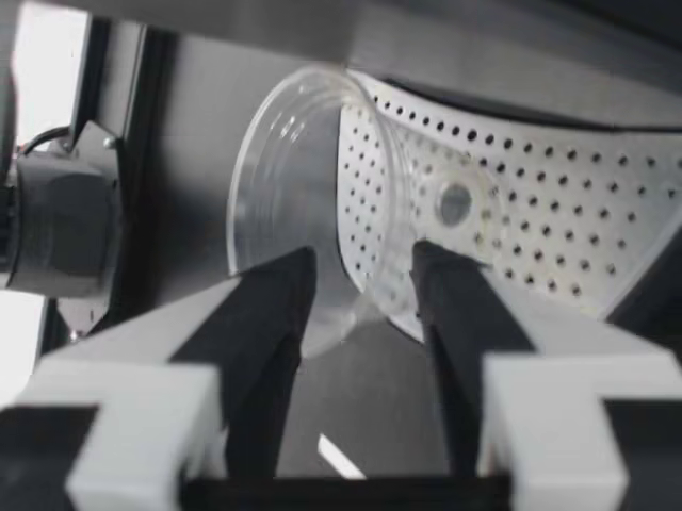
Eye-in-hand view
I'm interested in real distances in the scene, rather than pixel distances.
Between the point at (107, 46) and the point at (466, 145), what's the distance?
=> 53.7 centimeters
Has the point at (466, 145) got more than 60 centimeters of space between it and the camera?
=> Nope
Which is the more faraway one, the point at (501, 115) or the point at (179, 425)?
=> The point at (501, 115)
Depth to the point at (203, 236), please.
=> 48.8 centimeters
